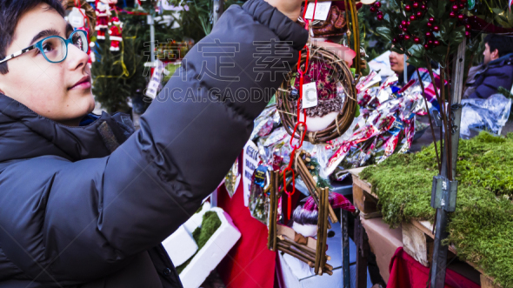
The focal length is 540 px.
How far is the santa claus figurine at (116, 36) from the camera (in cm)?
581.2
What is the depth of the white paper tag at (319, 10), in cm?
246.3
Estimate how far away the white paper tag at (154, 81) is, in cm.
467.2
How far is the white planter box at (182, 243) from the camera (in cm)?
342.2
